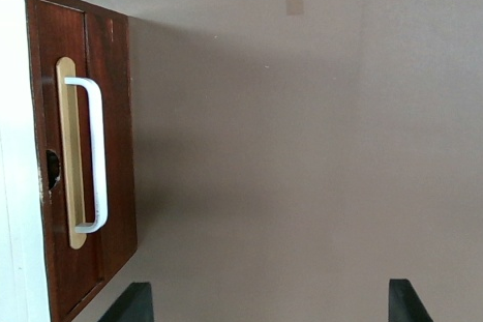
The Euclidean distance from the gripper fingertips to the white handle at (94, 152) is 13.5in.
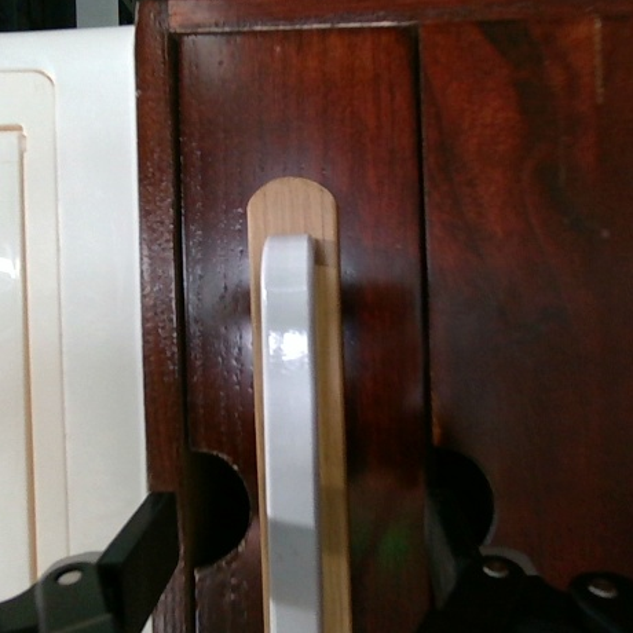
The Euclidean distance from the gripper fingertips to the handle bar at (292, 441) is 0.9in.
